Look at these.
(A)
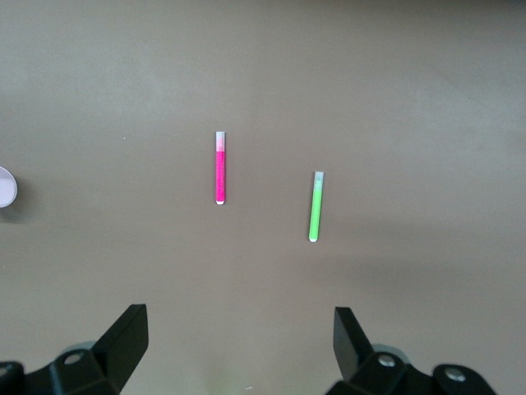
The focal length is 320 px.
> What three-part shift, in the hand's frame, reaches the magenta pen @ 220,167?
6.7 centimeters to the left, 6.8 centimeters up, 43.5 centimeters forward
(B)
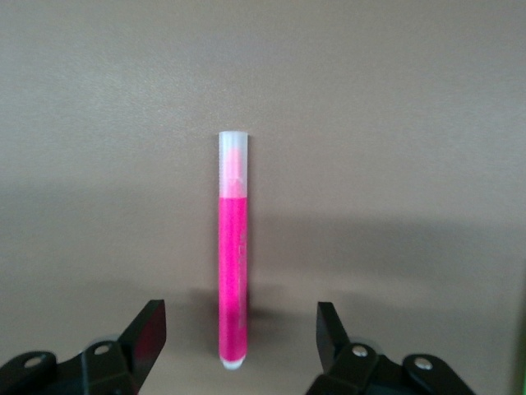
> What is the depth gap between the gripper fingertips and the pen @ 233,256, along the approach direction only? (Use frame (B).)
1.1 centimeters
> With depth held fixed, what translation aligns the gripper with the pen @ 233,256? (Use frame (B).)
0.6 centimeters to the left, 2.8 centimeters up
